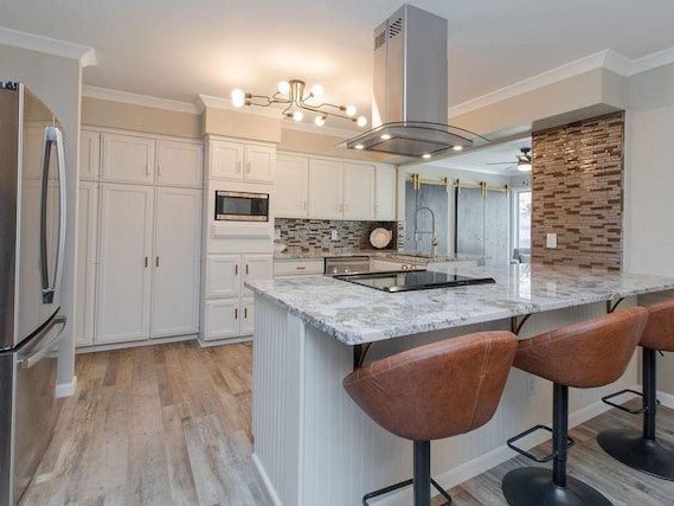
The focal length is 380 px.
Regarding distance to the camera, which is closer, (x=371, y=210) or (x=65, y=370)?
(x=65, y=370)

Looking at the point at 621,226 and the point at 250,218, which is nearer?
the point at 621,226

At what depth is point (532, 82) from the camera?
10.3 feet

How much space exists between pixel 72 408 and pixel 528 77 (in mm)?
4207

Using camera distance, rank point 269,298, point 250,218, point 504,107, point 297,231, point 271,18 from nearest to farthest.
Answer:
point 269,298, point 271,18, point 504,107, point 250,218, point 297,231

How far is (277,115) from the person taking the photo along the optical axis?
13.5ft

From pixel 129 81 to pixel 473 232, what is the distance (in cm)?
571

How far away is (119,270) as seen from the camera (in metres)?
3.67

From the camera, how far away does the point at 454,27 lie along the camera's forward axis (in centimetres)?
241

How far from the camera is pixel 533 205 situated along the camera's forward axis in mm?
3597

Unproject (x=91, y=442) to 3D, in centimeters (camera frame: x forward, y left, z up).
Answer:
(212, 139, -107)

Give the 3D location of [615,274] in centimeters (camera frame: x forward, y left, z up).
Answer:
(271, -199, -15)

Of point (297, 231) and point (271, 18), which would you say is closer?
point (271, 18)

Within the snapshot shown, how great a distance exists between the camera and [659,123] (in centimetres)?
275

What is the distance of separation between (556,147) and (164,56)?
3347mm

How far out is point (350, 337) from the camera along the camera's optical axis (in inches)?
42.8

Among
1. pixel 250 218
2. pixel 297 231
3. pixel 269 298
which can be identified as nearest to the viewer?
pixel 269 298

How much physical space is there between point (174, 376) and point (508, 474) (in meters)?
2.50

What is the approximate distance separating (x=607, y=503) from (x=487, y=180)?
6178mm

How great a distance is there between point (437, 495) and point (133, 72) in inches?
147

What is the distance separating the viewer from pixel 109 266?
363 centimetres

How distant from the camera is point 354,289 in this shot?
1.83 metres

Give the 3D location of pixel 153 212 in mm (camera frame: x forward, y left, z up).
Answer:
(3811, 1863, 408)
